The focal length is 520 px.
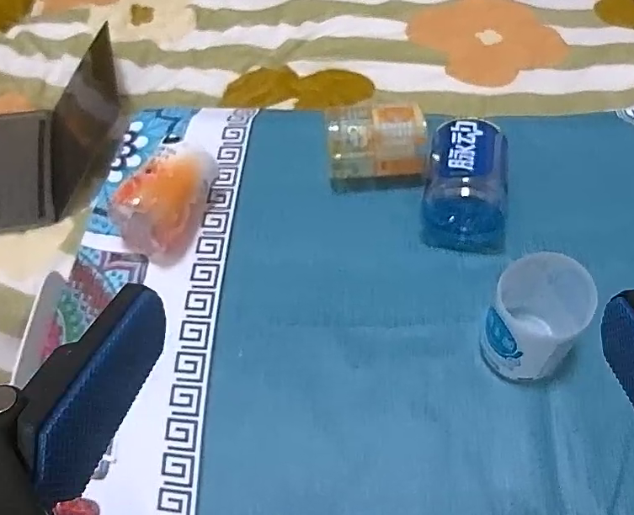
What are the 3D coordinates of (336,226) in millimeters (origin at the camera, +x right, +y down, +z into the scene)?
(15, -25, 413)

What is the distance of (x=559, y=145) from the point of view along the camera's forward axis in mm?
446

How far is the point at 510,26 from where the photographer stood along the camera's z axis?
0.85 m

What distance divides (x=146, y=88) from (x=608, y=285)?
29.63 inches

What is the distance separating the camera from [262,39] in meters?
0.87

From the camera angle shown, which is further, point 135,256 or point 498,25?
point 498,25

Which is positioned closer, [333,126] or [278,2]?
[333,126]

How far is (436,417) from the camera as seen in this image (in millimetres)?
325

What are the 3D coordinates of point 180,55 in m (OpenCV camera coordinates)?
(-0.254, -0.350, 0.862)

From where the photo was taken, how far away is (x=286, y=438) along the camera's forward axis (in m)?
0.33

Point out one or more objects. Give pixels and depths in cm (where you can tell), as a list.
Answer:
- teal woven tablecloth [355,349]: 35.6 cm
- translucent white plastic cup [537,317]

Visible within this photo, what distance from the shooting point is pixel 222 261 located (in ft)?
1.32

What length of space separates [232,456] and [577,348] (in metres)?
0.25

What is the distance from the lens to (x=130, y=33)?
908 mm

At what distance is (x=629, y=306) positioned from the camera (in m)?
0.10

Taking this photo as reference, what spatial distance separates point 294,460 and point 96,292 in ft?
0.65

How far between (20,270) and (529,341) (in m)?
0.62

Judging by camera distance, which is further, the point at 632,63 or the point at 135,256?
the point at 632,63
